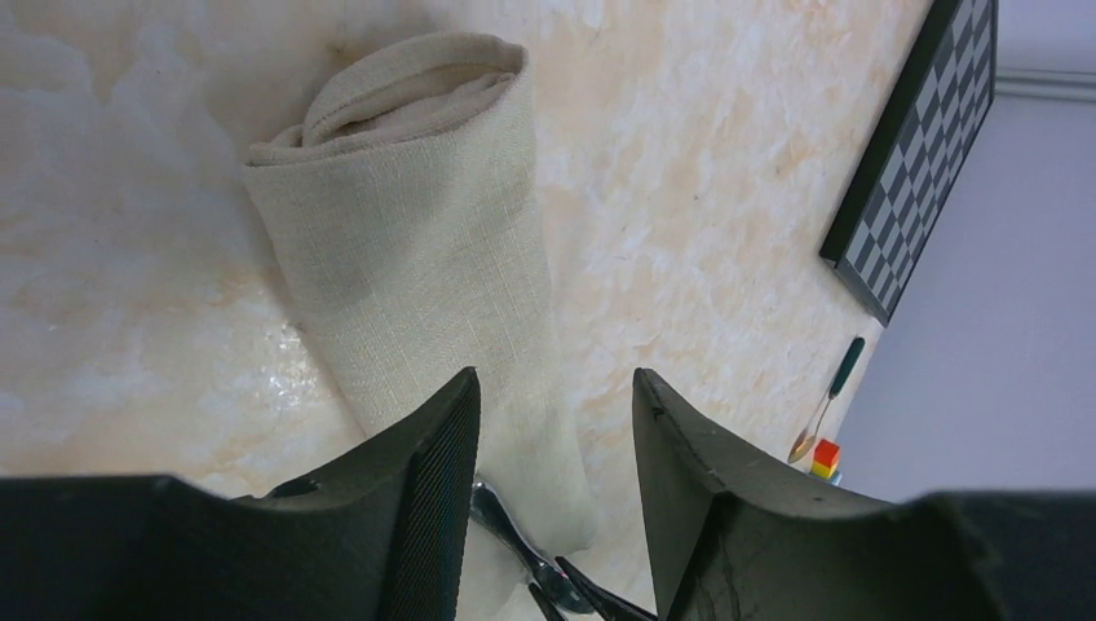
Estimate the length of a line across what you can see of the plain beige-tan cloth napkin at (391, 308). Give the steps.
Real size ≈ 8.6 cm
Edges: (305, 321), (550, 286)
Size in the image = √((550 - 305)² + (321 - 286)²) = 247 px
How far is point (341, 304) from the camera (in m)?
0.16
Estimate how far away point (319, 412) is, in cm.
19.3
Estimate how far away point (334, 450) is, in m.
0.20
